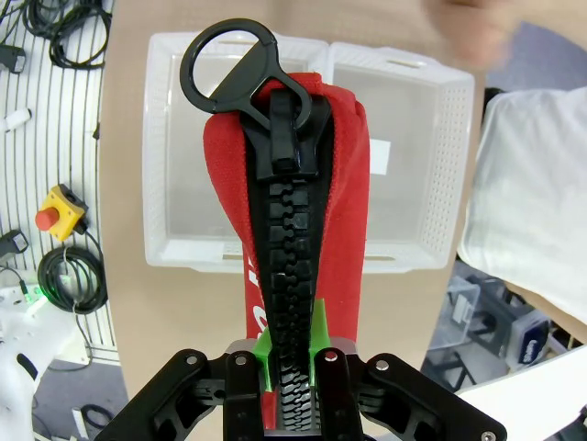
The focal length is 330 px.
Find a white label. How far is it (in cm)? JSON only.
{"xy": [380, 147], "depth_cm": 46.8}
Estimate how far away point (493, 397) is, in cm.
71.1
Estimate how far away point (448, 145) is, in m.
0.445
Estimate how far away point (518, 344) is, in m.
1.248
